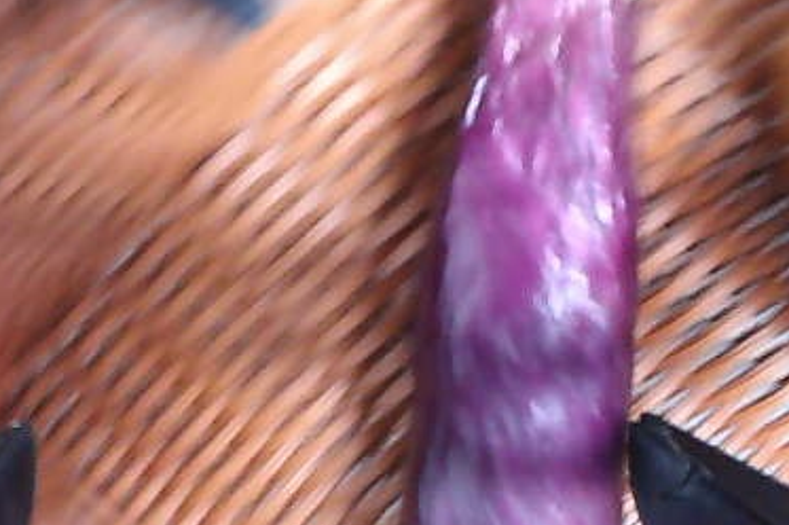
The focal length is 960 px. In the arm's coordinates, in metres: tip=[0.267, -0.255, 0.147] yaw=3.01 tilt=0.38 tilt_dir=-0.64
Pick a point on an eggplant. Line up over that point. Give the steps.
Eggplant: at (540, 384)
Going straight down, the gripper lands at: (405, 372)
Gap right in the picture: about 0.028 m
Gap up in the picture: about 0.012 m
Picture right, in the arm's axes = (cos(yaw), sin(yaw)) = (cos(3.01), sin(3.01)) = (-0.991, 0.131)
Picture up, in the arm's axes = (-sin(yaw), cos(yaw)) = (-0.131, -0.991)
Move = gap right * picture right + gap up * picture up = 0.028 * (-0.991, 0.131) + 0.012 * (-0.131, -0.991) = (-0.029, -0.008) m
Target = tip + move = (0.267, -0.255) + (-0.029, -0.008) = (0.238, -0.263) m
Length of the move = sqrt((-0.029)^2 + (-0.008)^2) = 0.030 m
Already lined up (within 0.02 m)? 0.030 >= 0.02, so no
